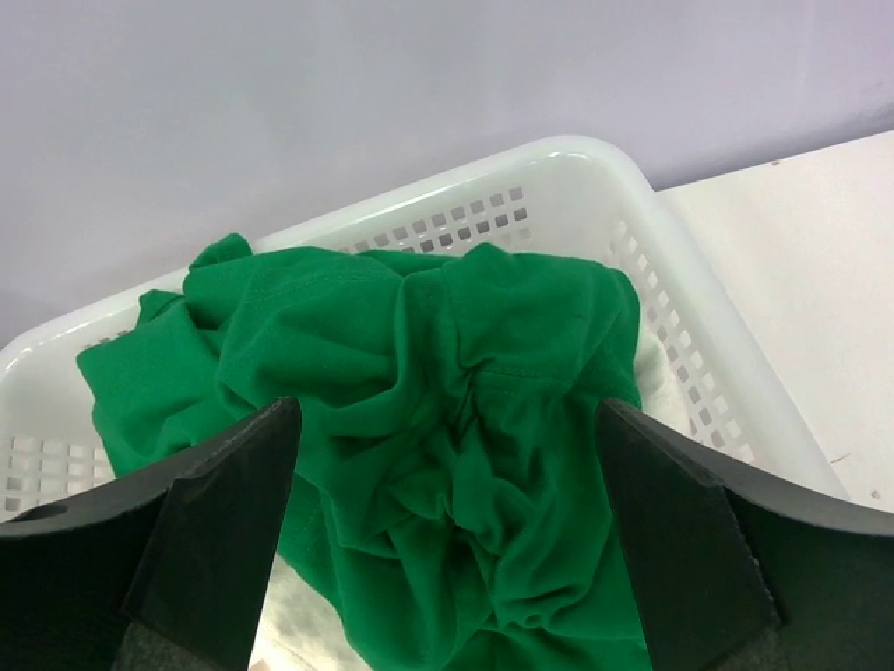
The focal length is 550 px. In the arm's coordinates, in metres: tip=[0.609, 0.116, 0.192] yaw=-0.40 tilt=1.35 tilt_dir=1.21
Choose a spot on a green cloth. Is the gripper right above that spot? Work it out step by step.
Green cloth: at (449, 517)
Spot straight below the gripper: (465, 443)
Gap right in the image ≈ -0.009 m
Gap up in the image ≈ -0.020 m
Image right, in the arm's axes = (cos(yaw), sin(yaw)) = (cos(-0.40), sin(-0.40)) = (0.921, -0.389)
Image up, in the arm's axes = (-sin(yaw), cos(yaw)) = (0.389, 0.921)
Move = gap right × image right + gap up × image up = -0.009 × (0.921, -0.389) + (-0.020) × (0.389, 0.921) = (-0.016, -0.015) m
Target = tip + move = (0.609, 0.116) + (-0.016, -0.015) = (0.593, 0.101) m
Distance to move = √((-0.016)² + (-0.015)²) = 0.022 m
Lined up (within 0.02 m)? 0.022 ≥ 0.02, so no
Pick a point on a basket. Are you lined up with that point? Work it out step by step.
Basket: at (566, 196)
Spot straight below the gripper: (465, 443)
Gap right in the image ≈ 0.046 m
Gap up in the image ≈ 0.143 m
Image right, in the arm's axes = (cos(yaw), sin(yaw)) = (cos(-0.40), sin(-0.40)) = (0.921, -0.389)
Image up, in the arm's axes = (-sin(yaw), cos(yaw)) = (0.389, 0.921)
Move = gap right × image right + gap up × image up = 0.046 × (0.921, -0.389) + 0.143 × (0.389, 0.921) = (0.098, 0.114) m
Target = tip + move = (0.609, 0.116) + (0.098, 0.114) = (0.707, 0.230) m
Distance to move = √(0.098² + 0.114²) = 0.150 m
Lined up (within 0.02 m)? 0.150 ≥ 0.02, so no
